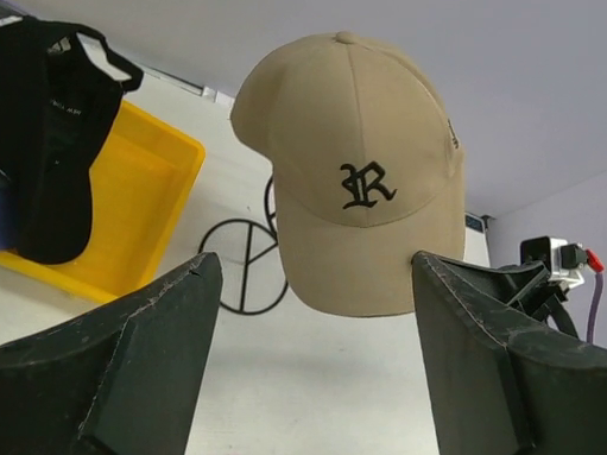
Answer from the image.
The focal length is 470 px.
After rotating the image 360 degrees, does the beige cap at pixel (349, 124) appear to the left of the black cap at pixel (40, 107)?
no

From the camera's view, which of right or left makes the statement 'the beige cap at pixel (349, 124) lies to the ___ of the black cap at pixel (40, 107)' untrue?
left

